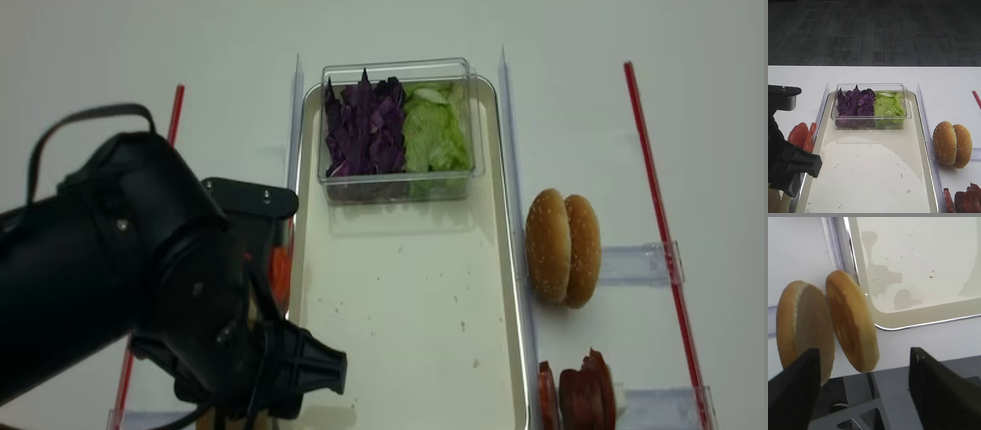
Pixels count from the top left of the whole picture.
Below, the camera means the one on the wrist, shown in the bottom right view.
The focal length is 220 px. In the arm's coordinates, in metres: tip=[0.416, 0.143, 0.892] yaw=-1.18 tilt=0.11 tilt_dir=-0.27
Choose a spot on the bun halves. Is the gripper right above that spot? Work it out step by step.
Bun halves: at (827, 324)
Going straight down, the gripper lands at: (861, 340)
Error right in the image ≈ -0.029 m
Error up in the image ≈ -0.009 m, ignoring height (the point only appears above the landing spot because of the viewpoint)
Image right, in the arm's axes = (cos(yaw), sin(yaw)) = (cos(-1.18), sin(-1.18)) = (0.381, -0.925)
Image up, in the arm's axes = (-sin(yaw), cos(yaw)) = (0.925, 0.381)
Move = error right × image right + error up × image up = -0.029 × (0.381, -0.925) + (-0.009) × (0.925, 0.381) = (-0.019, 0.023) m
Goal = tip + move = (0.416, 0.143) + (-0.019, 0.023) = (0.397, 0.166) m
Distance to move = √((-0.019)² + 0.023²) = 0.030 m
Lined up (within 0.02 m)? 0.030 ≥ 0.02, so no
